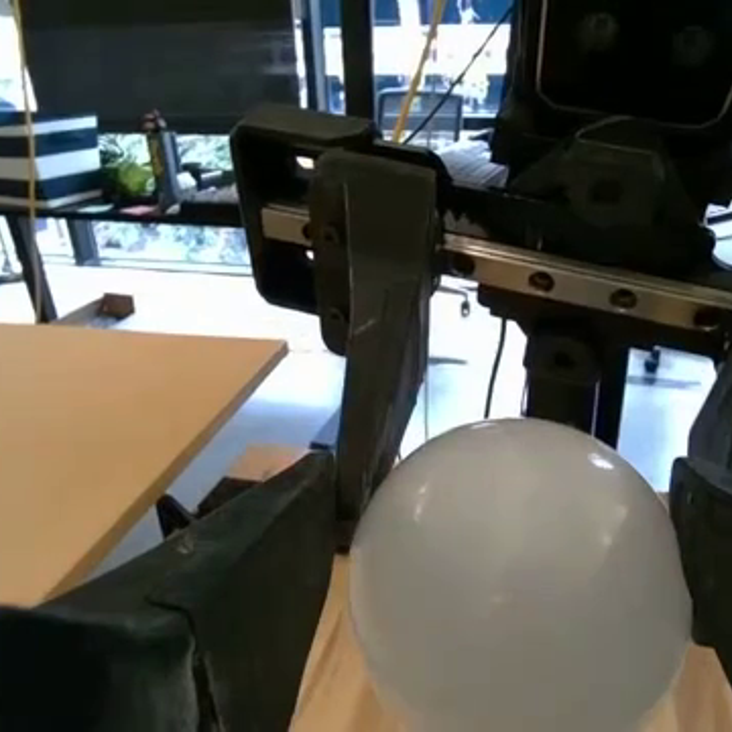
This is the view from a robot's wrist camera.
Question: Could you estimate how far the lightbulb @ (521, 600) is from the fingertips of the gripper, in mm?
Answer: approx. 19 millimetres

